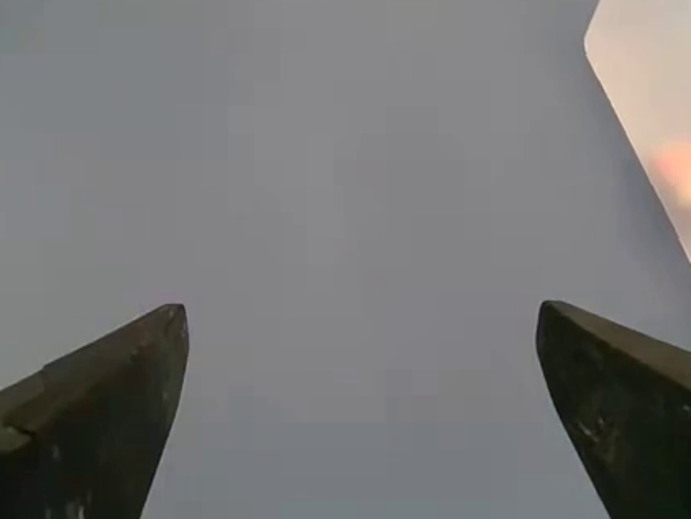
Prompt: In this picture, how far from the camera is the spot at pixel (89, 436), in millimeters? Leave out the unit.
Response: 67

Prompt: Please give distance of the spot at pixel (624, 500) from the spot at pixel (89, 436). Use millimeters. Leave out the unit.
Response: 81

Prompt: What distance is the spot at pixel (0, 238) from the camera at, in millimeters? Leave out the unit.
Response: 215

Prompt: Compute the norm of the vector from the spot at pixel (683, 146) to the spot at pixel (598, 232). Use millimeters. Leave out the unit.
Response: 45

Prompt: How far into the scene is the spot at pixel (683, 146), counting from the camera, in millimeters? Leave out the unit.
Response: 215

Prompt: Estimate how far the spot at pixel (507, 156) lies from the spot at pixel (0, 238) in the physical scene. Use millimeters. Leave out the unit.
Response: 225

